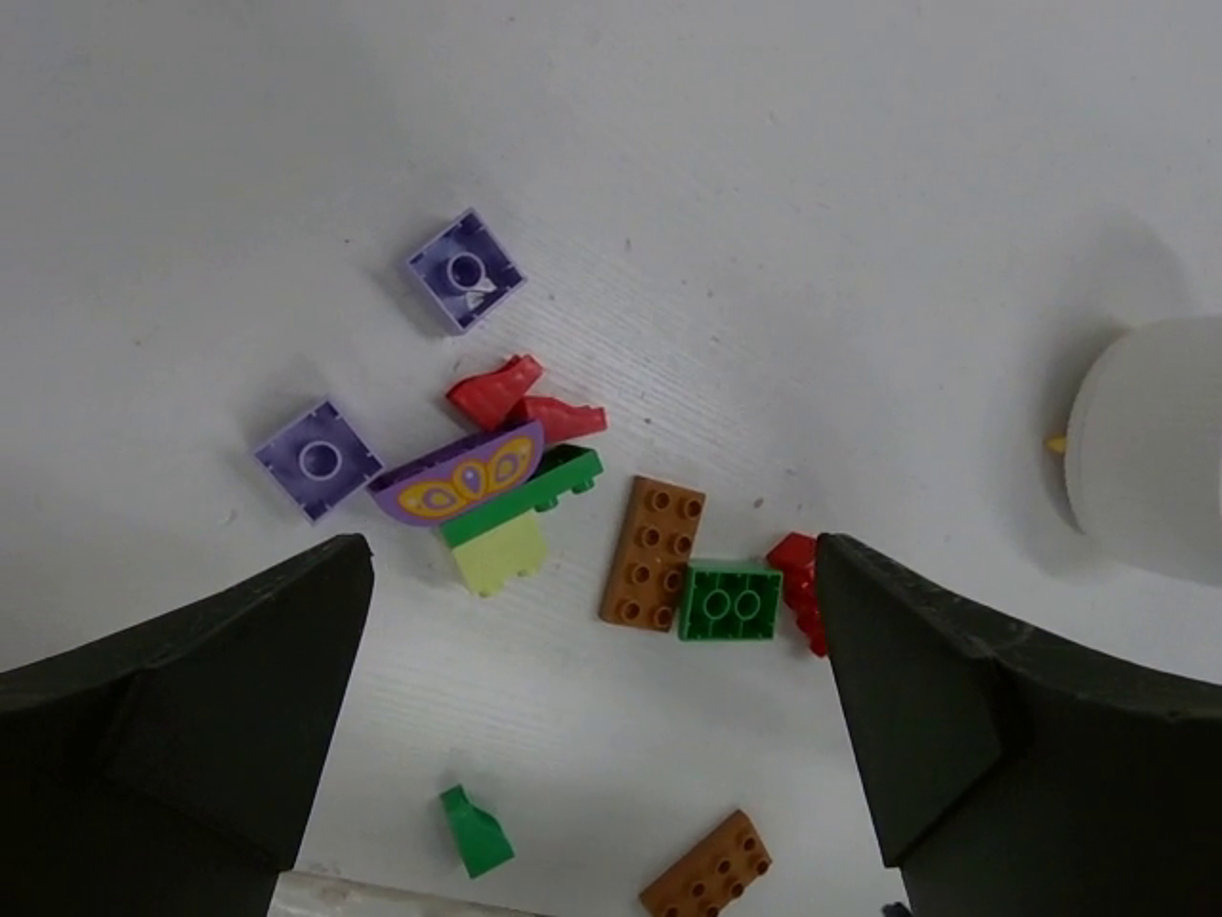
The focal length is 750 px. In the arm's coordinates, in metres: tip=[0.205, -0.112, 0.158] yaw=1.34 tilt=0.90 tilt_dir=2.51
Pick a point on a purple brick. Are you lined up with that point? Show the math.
Purple brick: pixel (316, 457)
Going straight down, the gripper lands at: (447, 493)
Error right in the image ~ -0.041 m
Error up in the image ~ 0.013 m
Image right, in the arm's axes = (cos(yaw), sin(yaw)) = (cos(1.34), sin(1.34)) = (0.229, 0.973)
Image up, in the arm's axes = (-sin(yaw), cos(yaw)) = (-0.973, 0.229)
Move = error right * image right + error up * image up = -0.041 * (0.229, 0.973) + 0.013 * (-0.973, 0.229) = (-0.022, -0.037) m
Target = tip + move = (0.205, -0.112) + (-0.022, -0.037) = (0.183, -0.149) m
Length of the move = sqrt((-0.022)**2 + (-0.037)**2) = 0.043 m
Lined up (within 0.02 m)? 0.043 >= 0.02, so no
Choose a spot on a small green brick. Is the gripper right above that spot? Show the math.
Small green brick: pixel (732, 597)
Going straight down, the gripper lands at: (447, 493)
Error right in the image ~ 0.127 m
Error up in the image ~ -0.054 m
Image right, in the arm's axes = (cos(yaw), sin(yaw)) = (cos(1.34), sin(1.34)) = (0.229, 0.973)
Image up, in the arm's axes = (-sin(yaw), cos(yaw)) = (-0.973, 0.229)
Move = error right * image right + error up * image up = 0.127 * (0.229, 0.973) + (-0.054) * (-0.973, 0.229) = (0.082, 0.111) m
Target = tip + move = (0.205, -0.112) + (0.082, 0.111) = (0.287, -0.001) m
Length of the move = sqrt(0.082**2 + 0.111**2) = 0.138 m
Lined up (within 0.02 m)? 0.138 >= 0.02, so no
